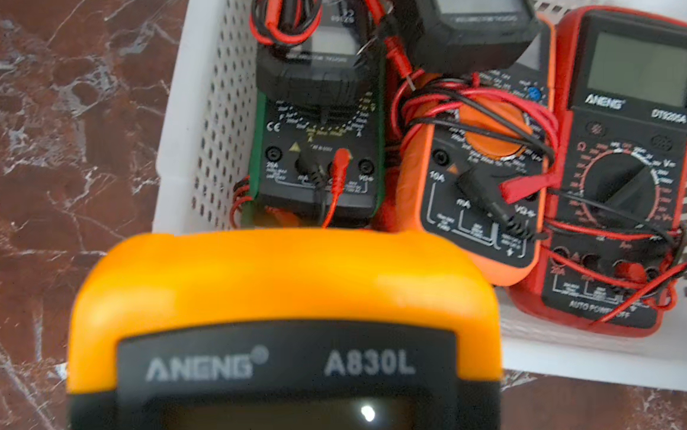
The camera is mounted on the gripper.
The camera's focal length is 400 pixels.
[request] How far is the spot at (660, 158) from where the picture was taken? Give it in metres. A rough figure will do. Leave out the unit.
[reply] 0.27
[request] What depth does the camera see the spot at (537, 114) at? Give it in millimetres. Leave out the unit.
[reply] 233
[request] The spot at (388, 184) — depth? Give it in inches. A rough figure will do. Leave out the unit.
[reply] 10
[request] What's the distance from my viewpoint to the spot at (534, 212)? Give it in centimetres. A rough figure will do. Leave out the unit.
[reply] 23
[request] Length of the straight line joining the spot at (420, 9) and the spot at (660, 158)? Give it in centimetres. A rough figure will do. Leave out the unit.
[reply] 18
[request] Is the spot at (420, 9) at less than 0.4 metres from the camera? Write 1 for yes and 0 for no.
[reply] 1
